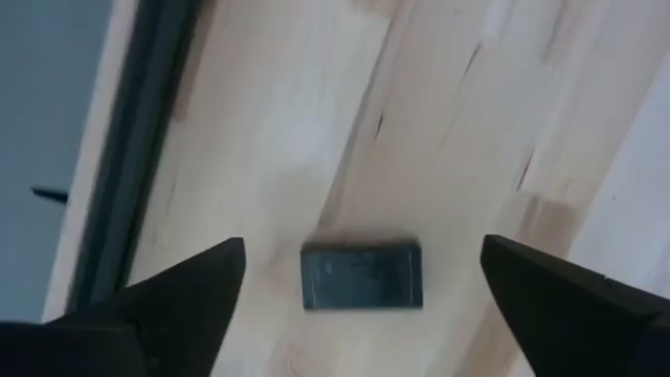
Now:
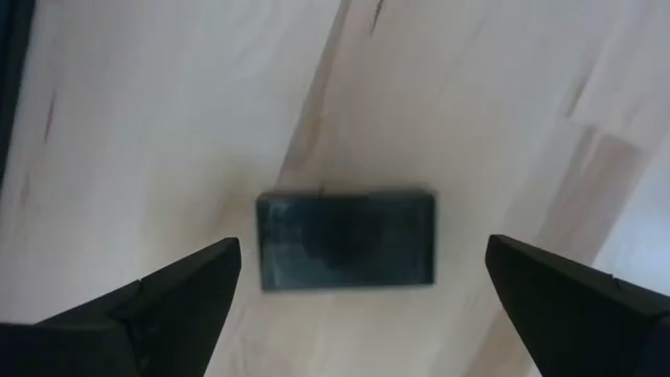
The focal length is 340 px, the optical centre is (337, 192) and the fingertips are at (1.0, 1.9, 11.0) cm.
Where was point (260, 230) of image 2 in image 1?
[302, 268]
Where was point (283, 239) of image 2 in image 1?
[318, 276]
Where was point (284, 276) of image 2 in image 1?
[319, 299]
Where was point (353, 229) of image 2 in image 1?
[365, 269]
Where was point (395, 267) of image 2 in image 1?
[392, 296]
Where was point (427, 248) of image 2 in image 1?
[414, 283]
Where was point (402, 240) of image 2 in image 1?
[397, 277]
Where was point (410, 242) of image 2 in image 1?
[403, 279]
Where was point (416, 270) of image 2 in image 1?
[409, 297]
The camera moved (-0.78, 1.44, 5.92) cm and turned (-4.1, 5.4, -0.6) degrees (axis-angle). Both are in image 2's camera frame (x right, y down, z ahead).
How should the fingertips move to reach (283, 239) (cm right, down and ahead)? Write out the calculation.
Match in image 1: (318, 276)
Lens distortion: small
Without the rotation = (318, 276) rotated by (4.1, -5.4, 0.6) degrees = (285, 251)
Shift in y = 251 − 239 = 12 px
Pixels from centre = 251 − 192 = 59 px
Depth = (focal length × move down − pixels from centre × move ahead) / shift = (340 × 1.44 − 59 × 5.92) / 12 = (489.6 − 349.28) / 12 = 140.32 / 12 = 11.7 cm
Right of the camera = (x − centre x) × depth / focal length = (283 − 337) × 11.7 / 340 = -1.9 cm
Down from the camera = (y − centre y) × depth / focal length = (239 − 192) × 11.7 / 340 = 1.6 cm
Offset = (right, down, depth) − fingertips = (-1.9, 1.6, 11.7) − (1.0, 1.9, 11.0) = (-2.9, -0.3, 0.7) cm
Between the fingers? maybe
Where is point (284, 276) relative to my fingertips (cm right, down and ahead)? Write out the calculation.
Match in image 1: (319, 299)
Lens distortion: small
Without the rotation = (319, 299) rotated by (4.1, -5.4, 0.6) degrees = (286, 273)
Shift in y = 273 − 276 = -3 px, too small to triangulate
Depth ≈ 11.6 cm
Right of the camera = (x − centre x) × depth / focal length = (284 − 337) × 11.6 / 340 = -1.8 cm
Down from the camera = (y − centre y) × depth / focal length = (276 − 192) × 11.6 / 340 = 2.9 cm
Offset = (right, down, depth) − fingertips = (-1.8, 2.9, 11.6) − (1.0, 1.9, 11.0) = (-2.8, 1.0, 0.6) cm
Between the fingers? maybe
